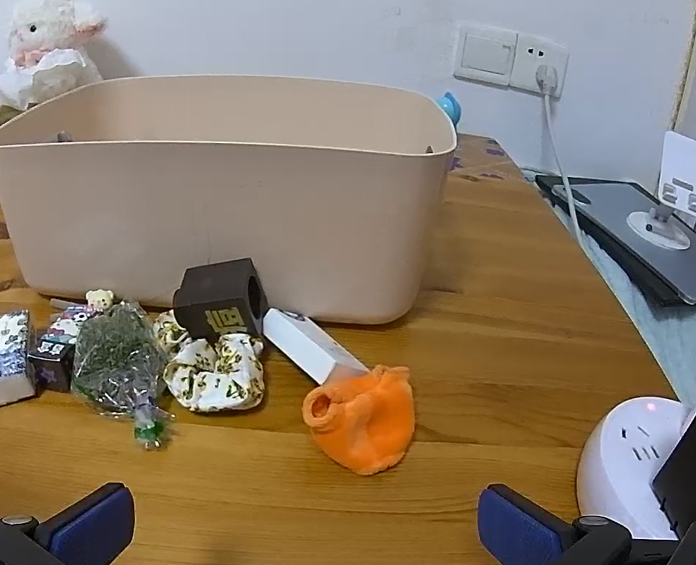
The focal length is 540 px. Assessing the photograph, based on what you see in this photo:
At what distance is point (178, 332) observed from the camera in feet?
0.987

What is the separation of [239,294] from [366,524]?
13.5 centimetres

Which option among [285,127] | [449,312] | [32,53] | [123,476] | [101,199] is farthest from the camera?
[32,53]

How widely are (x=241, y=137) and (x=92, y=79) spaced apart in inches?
15.09

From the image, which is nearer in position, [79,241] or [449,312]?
[79,241]

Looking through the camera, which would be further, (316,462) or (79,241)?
(79,241)

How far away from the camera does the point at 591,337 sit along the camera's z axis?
37.1 cm

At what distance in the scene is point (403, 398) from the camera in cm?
26.6

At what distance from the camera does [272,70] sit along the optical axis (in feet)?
2.536

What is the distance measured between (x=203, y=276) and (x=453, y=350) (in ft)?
0.530

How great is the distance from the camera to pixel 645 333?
0.573 meters

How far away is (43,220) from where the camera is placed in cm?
30.5

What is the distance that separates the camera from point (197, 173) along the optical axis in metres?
0.281

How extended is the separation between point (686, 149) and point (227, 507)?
0.713m

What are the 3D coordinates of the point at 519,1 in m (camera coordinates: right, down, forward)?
(0.261, -0.435, 0.716)

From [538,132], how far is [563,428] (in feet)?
2.174

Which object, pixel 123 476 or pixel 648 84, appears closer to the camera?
pixel 123 476

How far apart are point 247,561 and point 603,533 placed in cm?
16.5

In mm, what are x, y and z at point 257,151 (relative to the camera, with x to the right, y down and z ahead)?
(-46, -69, 274)

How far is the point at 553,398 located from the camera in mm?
309

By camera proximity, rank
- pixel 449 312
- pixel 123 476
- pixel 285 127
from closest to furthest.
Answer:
pixel 123 476
pixel 449 312
pixel 285 127

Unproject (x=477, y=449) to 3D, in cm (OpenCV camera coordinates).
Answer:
(6.9, 8.6, 26.9)

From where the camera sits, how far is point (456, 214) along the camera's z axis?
20.93 inches
